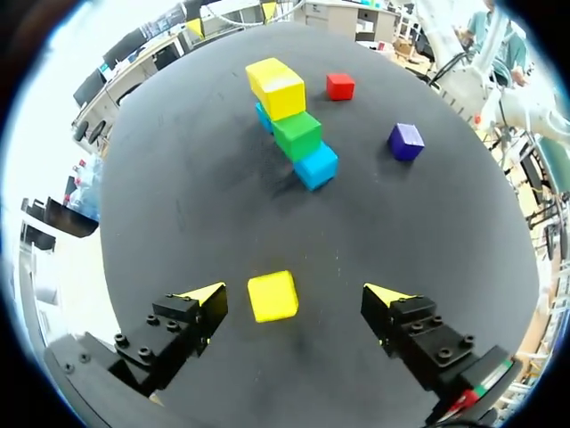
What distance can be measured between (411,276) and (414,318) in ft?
0.354

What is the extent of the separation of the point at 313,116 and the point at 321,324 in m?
0.233

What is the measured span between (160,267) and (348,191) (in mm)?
220

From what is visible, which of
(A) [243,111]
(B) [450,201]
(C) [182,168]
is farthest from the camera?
(A) [243,111]

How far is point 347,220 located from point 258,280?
9.6 cm

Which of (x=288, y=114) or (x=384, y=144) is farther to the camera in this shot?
(x=384, y=144)

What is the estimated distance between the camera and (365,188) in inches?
7.05

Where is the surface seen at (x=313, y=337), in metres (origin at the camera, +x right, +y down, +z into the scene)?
(0.017, 0.104, 0.139)

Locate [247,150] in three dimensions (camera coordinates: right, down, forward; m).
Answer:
(-0.054, -0.079, 0.204)

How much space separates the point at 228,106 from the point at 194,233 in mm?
194

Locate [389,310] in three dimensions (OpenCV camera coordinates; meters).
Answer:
(0.044, 0.043, 0.070)

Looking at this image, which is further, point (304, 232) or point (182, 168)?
point (182, 168)

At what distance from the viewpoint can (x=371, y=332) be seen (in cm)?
13.6

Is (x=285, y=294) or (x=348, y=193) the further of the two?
(x=348, y=193)

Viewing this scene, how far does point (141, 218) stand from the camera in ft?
0.618

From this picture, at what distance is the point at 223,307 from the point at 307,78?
32.6 centimetres

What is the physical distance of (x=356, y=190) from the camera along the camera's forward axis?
179mm

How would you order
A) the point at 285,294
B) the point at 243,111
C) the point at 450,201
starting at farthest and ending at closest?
the point at 243,111, the point at 450,201, the point at 285,294

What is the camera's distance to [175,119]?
24.4 cm

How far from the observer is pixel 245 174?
0.635ft

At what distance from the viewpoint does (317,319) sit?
0.144 m

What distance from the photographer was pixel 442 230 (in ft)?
0.519

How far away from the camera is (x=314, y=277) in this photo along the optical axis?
156mm
